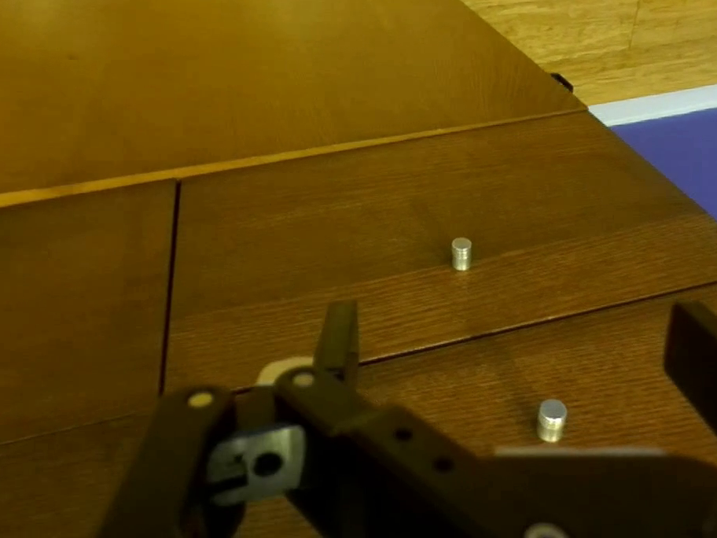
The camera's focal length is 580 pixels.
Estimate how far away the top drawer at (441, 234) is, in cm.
39.2
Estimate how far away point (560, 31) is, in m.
1.309
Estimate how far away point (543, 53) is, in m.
1.334
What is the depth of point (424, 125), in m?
0.503
